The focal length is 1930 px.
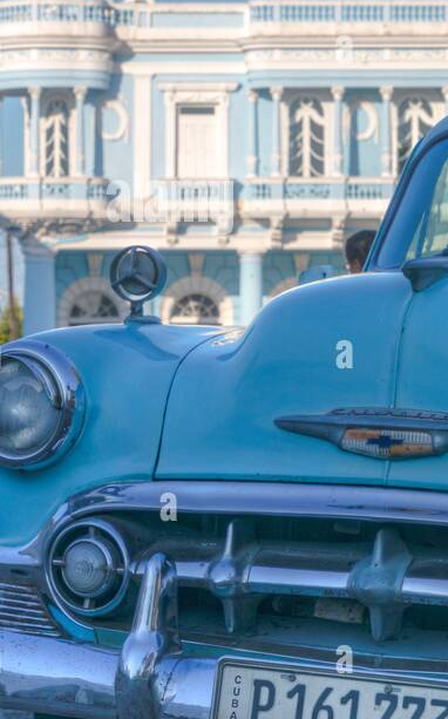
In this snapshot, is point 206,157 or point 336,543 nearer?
point 336,543

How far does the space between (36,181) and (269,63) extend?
8.13 m

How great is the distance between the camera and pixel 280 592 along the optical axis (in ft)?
11.3

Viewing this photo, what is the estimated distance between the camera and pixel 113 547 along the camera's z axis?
3730mm

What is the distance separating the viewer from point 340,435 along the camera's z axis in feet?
11.4

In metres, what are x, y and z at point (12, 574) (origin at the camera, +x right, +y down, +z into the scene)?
(-0.42, 0.43, 3.88)

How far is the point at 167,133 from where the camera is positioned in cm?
6040

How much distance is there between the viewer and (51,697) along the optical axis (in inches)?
146

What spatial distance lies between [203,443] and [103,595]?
35cm

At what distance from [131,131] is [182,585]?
5748 cm

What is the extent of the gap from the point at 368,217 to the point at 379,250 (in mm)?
54382

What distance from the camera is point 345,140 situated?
60.2 meters

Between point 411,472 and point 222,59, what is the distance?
57883 mm

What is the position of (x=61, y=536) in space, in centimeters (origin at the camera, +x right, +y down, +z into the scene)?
(-32, 35, 379)

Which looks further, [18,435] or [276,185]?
[276,185]

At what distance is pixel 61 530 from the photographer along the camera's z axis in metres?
3.78

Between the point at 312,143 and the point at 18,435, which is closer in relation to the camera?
the point at 18,435

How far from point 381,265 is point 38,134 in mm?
55335

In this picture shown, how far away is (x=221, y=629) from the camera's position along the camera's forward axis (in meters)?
3.61

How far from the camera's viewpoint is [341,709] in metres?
3.39

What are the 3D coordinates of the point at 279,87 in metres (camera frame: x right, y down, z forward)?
(1.74, -8.47, 59.93)
